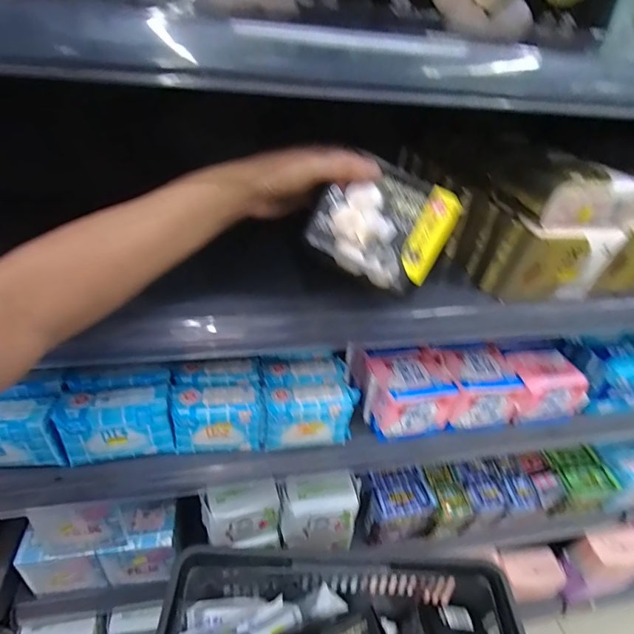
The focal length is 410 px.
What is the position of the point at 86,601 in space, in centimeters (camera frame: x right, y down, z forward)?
(-38.5, 47.4, 68.8)

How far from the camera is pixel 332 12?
27.4 centimetres

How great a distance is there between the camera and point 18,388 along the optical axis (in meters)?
0.506

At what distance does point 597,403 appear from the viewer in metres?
0.636

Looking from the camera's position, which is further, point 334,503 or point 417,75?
point 334,503

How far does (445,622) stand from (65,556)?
569 millimetres

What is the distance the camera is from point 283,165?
339 mm

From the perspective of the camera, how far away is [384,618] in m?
0.658

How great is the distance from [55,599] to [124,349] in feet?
1.867

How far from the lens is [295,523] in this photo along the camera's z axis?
656mm

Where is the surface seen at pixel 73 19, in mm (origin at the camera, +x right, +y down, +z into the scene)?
(-150, -183, 254)

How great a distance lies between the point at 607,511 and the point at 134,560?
0.913 meters

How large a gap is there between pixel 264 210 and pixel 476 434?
0.472 m

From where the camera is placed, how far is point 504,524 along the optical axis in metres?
0.819

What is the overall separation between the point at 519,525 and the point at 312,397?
608 mm

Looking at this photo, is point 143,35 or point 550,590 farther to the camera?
point 550,590

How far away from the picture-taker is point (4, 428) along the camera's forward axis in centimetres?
46.5

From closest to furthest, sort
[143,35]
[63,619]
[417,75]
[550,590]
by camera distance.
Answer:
[143,35]
[417,75]
[63,619]
[550,590]

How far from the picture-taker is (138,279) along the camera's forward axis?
1.119ft

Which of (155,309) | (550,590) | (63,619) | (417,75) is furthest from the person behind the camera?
(550,590)

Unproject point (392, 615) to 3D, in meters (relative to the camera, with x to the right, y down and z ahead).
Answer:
(0.119, 0.473, 0.654)

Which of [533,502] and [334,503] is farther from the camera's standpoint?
[533,502]

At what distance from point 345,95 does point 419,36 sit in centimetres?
7.2
